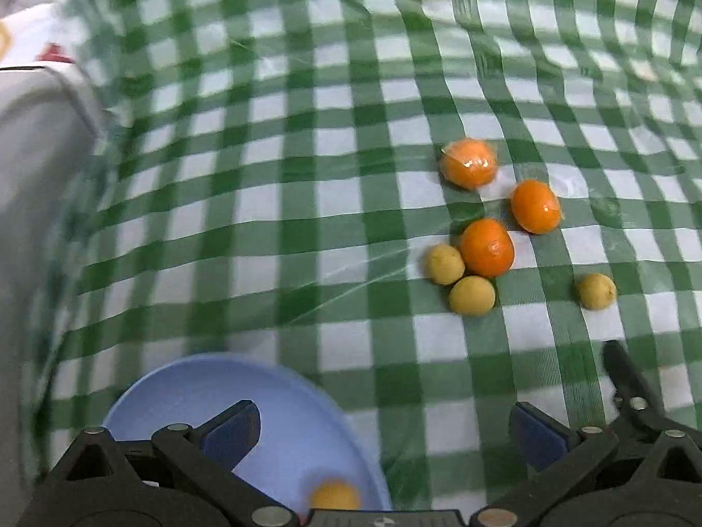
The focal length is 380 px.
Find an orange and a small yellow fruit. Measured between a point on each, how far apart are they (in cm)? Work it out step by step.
Orange: at (488, 250), depth: about 23.4 cm
Small yellow fruit: at (470, 296), depth: about 23.5 cm
Gap in the image plane: about 3.2 cm
Depth gap = 23.5 - 23.4 = 0.1 cm
Distance = sqrt(gap in the image plane^2 + depth gap^2) = sqrt(3.2^2 + 0.1^2) = 3.2 cm
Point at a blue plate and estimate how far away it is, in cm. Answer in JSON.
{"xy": [307, 446], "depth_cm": 20.7}
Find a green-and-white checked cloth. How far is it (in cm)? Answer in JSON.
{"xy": [261, 203], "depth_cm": 26.4}
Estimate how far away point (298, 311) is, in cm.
24.4
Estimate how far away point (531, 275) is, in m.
0.25
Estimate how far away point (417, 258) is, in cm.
25.9
